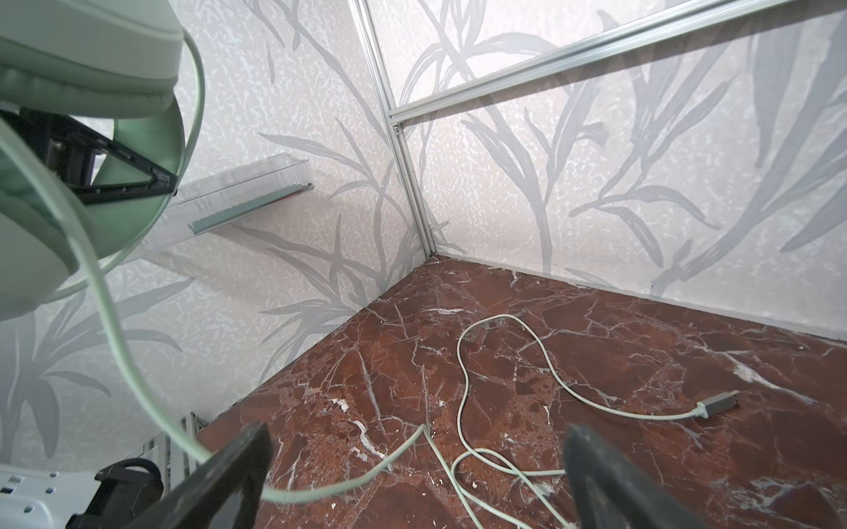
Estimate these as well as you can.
Does the green cup at pixel column 83, row 45 miss out on being the less distant of it and the grey plug at pixel column 717, row 404 from the lens?
no

With the photo rotated by one half turn, is the green cup at pixel column 83, row 45 to the left or right of the grey plug at pixel column 717, row 404?
right

If someone accidentally deleted half the image and the grey plug at pixel column 717, row 404 survived, which half went, right or left?
left

If someone looks at a mirrored copy of this photo, which side, left or right, should they search for the green cup at pixel column 83, row 45?
right

If the camera were focused on the green cup at pixel column 83, row 45, would switching to the grey plug at pixel column 717, row 404 mean focusing farther away?
yes

